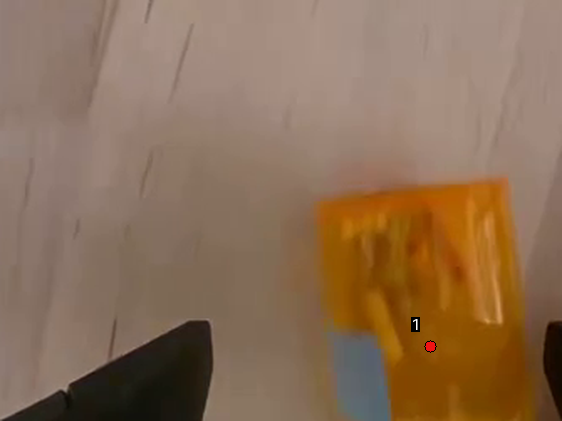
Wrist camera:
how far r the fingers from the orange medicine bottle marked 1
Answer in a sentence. The orange medicine bottle marked 1 is 1.3 cm away.
